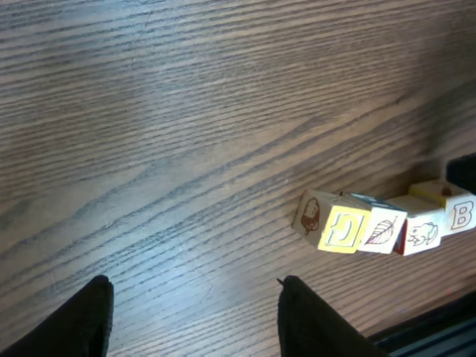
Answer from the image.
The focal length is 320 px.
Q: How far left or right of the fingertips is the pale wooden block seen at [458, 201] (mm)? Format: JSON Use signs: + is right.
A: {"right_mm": 180}
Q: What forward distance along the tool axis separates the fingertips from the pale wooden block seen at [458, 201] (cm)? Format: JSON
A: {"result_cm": 11.6}
